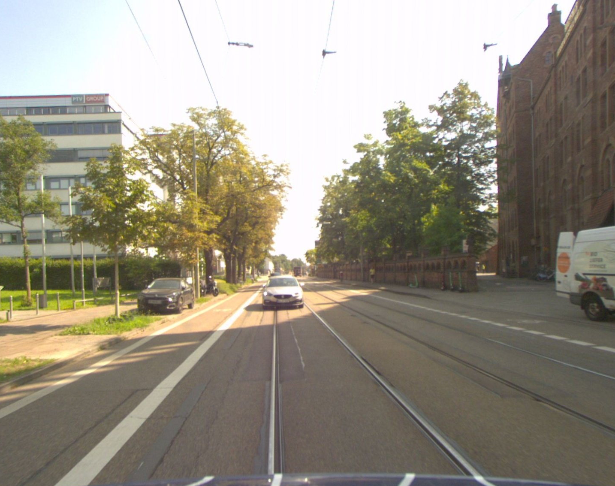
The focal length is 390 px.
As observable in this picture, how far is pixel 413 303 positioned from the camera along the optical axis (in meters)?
18.6

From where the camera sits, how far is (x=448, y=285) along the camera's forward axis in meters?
25.6

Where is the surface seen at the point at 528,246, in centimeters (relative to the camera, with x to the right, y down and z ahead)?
(2534, 68, 4773)

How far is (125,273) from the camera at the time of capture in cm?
3739

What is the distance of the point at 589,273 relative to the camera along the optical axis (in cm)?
1151

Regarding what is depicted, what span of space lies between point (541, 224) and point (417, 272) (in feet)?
78.0

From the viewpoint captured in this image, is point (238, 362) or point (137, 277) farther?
point (137, 277)

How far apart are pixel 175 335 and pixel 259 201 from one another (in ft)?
87.3

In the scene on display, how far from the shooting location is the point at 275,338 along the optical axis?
994 cm

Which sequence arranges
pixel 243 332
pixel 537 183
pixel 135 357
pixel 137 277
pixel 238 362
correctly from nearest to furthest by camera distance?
pixel 238 362 < pixel 135 357 < pixel 243 332 < pixel 137 277 < pixel 537 183

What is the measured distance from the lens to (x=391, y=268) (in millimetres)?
37991

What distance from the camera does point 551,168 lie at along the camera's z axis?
139ft

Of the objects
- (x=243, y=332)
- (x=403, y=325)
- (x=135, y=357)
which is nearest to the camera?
(x=135, y=357)

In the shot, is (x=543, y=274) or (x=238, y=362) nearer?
(x=238, y=362)

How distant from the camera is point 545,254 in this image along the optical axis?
42448 mm

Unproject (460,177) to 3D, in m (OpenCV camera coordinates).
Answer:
(15.42, -6.51, 42.24)

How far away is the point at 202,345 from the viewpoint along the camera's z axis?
29.8ft

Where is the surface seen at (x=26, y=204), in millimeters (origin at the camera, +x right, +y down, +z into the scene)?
(-13724, -1838, 18158)

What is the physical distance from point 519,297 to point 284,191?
67.2 ft

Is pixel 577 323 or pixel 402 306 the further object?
pixel 402 306

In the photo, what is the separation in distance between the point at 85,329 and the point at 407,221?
96.5 feet

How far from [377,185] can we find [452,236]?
877cm

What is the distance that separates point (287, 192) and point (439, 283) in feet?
43.0
